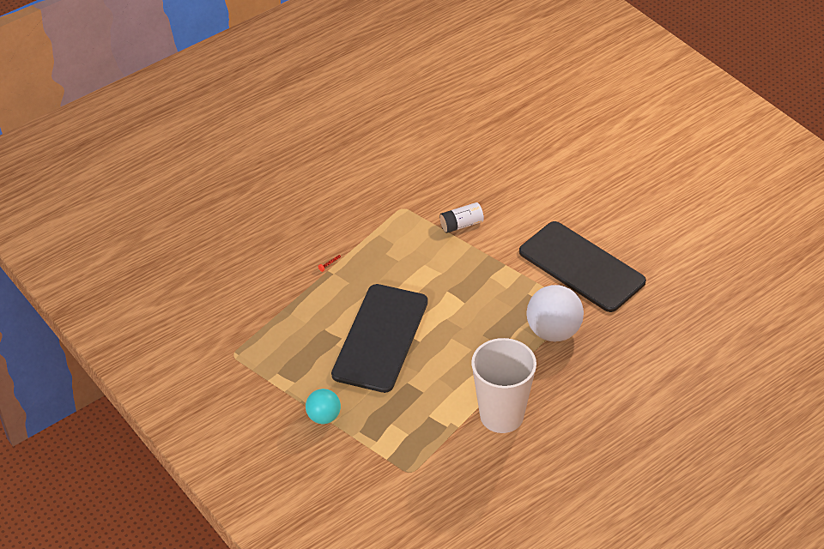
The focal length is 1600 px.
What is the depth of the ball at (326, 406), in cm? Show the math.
Actual span ~ 3.8 cm
Opposite edges: (305, 406), (340, 406)
Apparent span = 340 - 305 = 35 px
Distance = focal length * actual span / apparent span = 1600 * 3.8 / 35 = 173.7 cm
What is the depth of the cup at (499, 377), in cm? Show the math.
Actual span ~ 10.5 cm
Opposite edges: (488, 428), (509, 339)
Apparent span = sqrt((509 - 488)**2 + (428 - 339)**2) = 91 px
Distance = focal length * actual span / apparent span = 1600 * 10.5 / 91 = 184.6 cm
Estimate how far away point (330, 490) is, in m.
1.75
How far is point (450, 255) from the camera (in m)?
1.99
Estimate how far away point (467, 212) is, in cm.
200.4
